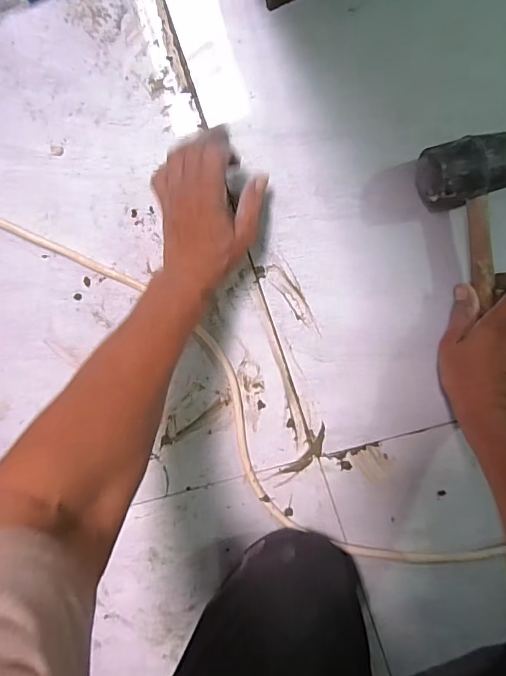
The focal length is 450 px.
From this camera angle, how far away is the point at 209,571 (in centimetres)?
60.2

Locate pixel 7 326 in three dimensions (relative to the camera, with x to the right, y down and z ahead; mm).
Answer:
(-299, -16, 538)

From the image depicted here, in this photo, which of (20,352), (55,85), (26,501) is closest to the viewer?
(26,501)

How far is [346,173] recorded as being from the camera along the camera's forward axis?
47.9 cm

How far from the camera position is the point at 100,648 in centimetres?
63.7

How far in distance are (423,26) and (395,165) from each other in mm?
146

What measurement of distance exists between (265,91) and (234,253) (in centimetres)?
19.0

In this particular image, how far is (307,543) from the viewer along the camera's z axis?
50.6 centimetres

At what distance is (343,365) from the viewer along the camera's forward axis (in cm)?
53.2

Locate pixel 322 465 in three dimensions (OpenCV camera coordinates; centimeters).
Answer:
(8.0, 14.5, 56.4)

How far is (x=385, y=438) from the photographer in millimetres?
551

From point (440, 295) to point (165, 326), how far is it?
308 mm

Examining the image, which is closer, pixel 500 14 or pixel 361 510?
pixel 500 14

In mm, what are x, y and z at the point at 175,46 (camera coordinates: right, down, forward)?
(-84, -318, 446)

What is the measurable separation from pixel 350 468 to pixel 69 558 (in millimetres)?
371

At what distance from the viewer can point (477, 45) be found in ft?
1.463

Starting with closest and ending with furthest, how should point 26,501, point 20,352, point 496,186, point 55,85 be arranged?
point 26,501 < point 496,186 < point 55,85 < point 20,352

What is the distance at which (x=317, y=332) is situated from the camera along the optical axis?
52.1 centimetres

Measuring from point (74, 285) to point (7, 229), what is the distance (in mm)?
97

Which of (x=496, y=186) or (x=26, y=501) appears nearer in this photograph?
(x=26, y=501)

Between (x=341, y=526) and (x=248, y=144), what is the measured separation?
459 millimetres

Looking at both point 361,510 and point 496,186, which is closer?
point 496,186

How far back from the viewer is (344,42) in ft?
1.451
